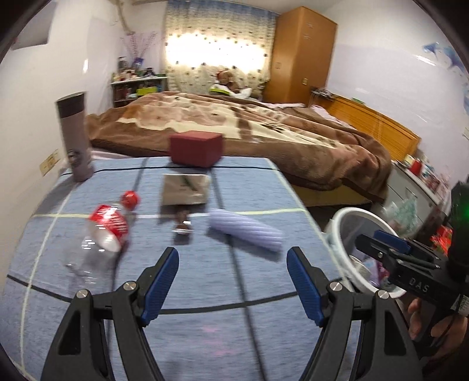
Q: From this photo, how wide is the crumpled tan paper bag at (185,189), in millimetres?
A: roughly 49 mm
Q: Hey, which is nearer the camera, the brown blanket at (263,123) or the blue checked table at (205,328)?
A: The blue checked table, by the look of it.
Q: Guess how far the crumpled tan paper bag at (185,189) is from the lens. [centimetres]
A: Depth: 27.7 cm.
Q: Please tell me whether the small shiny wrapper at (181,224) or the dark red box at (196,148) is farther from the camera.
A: The dark red box is farther.
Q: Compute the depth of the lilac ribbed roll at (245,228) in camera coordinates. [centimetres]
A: It's roughly 24.7 cm from the lens.
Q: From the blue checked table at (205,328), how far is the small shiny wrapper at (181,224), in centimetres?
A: approx 14.6 cm
